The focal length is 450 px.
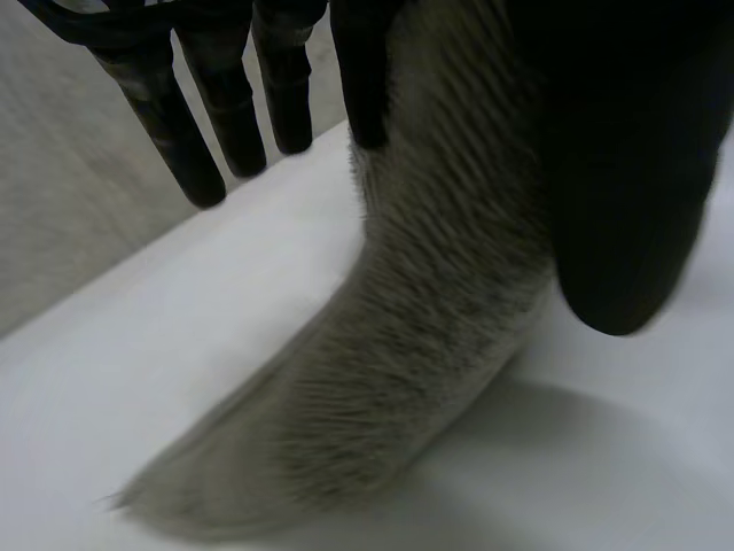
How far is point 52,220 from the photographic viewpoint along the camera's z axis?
53.5 cm

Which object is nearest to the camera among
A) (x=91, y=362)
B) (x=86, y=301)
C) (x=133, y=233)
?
(x=91, y=362)

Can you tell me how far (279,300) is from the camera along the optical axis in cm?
27.2

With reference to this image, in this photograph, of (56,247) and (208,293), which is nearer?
(208,293)

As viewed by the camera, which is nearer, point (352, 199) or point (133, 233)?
point (352, 199)

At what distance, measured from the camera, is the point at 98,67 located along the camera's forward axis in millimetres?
548

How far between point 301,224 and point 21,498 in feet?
0.808

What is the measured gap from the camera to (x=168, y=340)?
0.949 ft

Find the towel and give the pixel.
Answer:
[436,344]

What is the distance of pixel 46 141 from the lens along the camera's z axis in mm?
523

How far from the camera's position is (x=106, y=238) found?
1.880 feet

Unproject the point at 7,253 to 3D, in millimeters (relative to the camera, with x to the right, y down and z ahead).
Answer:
(-414, -30, 511)

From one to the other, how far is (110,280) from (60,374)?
0.733ft

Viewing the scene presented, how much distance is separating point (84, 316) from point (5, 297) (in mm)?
170

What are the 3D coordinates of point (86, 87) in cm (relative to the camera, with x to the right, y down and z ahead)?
(-34.2, -23.3, 54.2)

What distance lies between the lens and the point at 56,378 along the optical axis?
0.317 m

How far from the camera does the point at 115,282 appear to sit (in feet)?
1.631

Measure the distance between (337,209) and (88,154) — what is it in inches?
15.07
